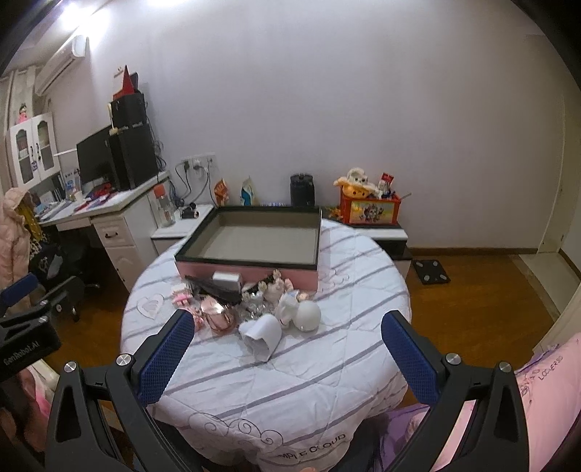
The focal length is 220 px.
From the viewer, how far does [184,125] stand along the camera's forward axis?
1.160 meters

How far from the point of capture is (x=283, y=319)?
313mm

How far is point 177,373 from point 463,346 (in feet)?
4.499

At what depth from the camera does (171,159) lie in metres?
1.294

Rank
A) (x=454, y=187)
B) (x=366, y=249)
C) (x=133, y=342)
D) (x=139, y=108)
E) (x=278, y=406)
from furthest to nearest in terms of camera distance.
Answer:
(x=454, y=187) → (x=139, y=108) → (x=366, y=249) → (x=133, y=342) → (x=278, y=406)

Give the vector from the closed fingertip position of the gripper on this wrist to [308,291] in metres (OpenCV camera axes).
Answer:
(0.038, 0.040, 0.268)

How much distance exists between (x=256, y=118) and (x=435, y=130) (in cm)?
113.4

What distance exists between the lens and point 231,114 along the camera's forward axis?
1.126 m

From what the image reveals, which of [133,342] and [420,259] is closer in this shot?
[133,342]

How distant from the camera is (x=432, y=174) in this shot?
3.989 ft

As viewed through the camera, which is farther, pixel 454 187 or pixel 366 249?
pixel 454 187

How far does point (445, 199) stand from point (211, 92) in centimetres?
171.3

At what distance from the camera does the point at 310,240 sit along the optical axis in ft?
1.728

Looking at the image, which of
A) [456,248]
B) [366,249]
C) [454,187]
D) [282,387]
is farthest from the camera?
[456,248]

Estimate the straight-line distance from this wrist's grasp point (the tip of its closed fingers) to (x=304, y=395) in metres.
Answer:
0.184

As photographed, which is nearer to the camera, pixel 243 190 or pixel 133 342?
pixel 133 342

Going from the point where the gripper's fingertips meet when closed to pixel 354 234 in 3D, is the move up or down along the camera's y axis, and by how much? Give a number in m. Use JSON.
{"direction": "up", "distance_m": 0.072}

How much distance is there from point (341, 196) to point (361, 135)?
1.288 ft

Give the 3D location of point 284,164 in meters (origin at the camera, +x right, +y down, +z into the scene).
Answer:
(-0.013, -0.513, 1.290)

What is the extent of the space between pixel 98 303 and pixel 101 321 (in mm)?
235

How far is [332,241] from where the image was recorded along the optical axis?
0.522m

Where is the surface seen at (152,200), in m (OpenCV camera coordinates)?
(-0.810, -0.292, 1.164)

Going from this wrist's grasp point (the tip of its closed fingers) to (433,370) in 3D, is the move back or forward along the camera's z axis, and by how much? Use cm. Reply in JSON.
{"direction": "back", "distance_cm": 7.1}

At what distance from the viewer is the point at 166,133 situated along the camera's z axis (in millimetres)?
1184

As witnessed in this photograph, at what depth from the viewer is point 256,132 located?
1187 millimetres

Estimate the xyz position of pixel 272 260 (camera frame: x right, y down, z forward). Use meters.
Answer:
(-0.029, 0.023, 0.473)

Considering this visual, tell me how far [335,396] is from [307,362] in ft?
0.208
